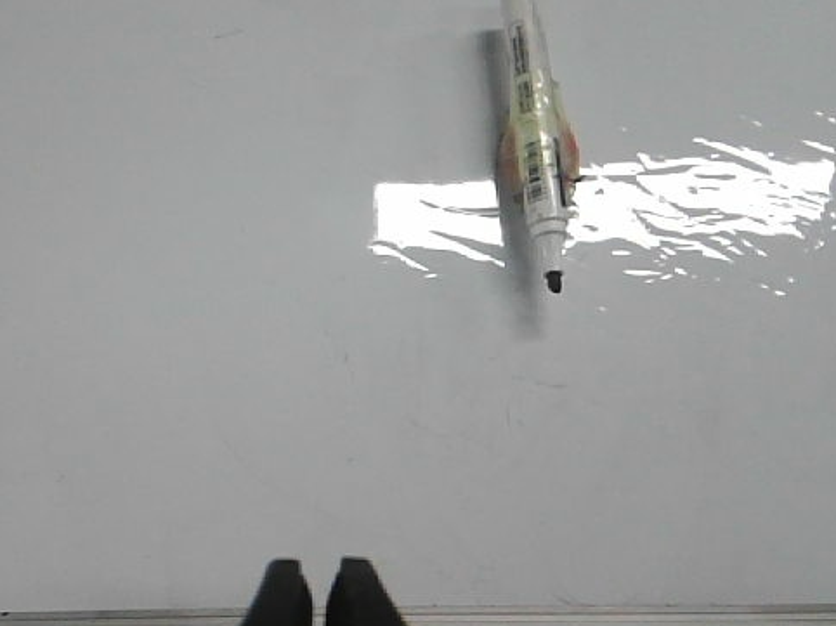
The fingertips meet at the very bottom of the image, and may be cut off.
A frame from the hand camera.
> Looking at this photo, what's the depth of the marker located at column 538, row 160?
31.5 cm
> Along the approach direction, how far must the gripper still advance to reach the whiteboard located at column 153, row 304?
21.8 cm
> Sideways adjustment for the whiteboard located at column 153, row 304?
6.0 cm left
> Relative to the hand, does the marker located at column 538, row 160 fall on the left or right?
right
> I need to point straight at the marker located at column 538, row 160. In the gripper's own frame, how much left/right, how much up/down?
8.4 cm right, then 3.6 cm up
